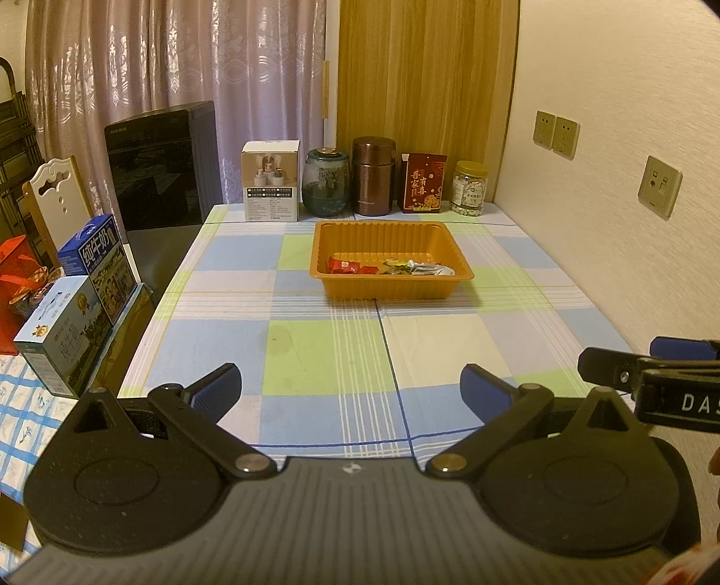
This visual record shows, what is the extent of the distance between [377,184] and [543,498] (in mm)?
832

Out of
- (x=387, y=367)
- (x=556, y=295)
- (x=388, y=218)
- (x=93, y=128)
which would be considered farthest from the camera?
(x=93, y=128)

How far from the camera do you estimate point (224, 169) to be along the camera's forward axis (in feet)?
5.36

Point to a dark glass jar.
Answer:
[326,182]

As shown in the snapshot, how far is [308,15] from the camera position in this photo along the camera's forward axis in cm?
120.3

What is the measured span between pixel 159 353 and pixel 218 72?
1.50 meters

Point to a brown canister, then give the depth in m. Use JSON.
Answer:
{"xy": [373, 176], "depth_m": 0.809}

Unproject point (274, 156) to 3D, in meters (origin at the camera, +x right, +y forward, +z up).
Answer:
(-0.176, 0.718, 0.292)

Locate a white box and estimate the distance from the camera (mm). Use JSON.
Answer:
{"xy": [271, 186], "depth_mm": 760}

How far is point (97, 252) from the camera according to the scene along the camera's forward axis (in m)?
0.77

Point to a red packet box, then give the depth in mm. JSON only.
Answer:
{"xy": [422, 182], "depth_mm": 836}

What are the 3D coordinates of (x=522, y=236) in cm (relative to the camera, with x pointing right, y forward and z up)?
(46.1, 81.8, 13.0)

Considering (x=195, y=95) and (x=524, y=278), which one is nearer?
(x=524, y=278)

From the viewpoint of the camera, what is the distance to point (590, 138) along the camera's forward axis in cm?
53.5

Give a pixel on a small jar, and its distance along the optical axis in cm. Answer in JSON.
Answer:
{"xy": [469, 188], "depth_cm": 85.2}

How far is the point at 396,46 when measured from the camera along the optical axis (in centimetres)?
69.8

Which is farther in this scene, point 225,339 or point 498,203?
point 498,203

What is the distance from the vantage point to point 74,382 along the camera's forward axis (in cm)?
59.6

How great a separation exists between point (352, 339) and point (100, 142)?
1887 millimetres

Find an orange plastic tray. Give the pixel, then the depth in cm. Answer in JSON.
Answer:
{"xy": [390, 228], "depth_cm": 69.1}

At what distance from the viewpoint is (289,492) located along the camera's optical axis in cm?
5.2

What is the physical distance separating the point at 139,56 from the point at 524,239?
1.89 meters

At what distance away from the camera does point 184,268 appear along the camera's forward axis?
63.3 cm
